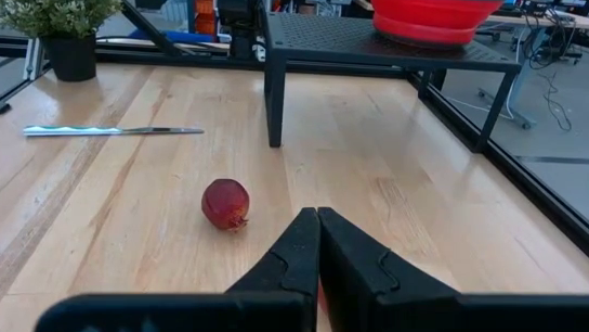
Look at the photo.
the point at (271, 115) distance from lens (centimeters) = 46.0
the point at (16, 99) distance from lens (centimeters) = 51.8
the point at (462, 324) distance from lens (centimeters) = 3.5
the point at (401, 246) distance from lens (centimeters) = 35.2
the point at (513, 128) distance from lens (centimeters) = 268.8
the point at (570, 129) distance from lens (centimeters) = 276.9
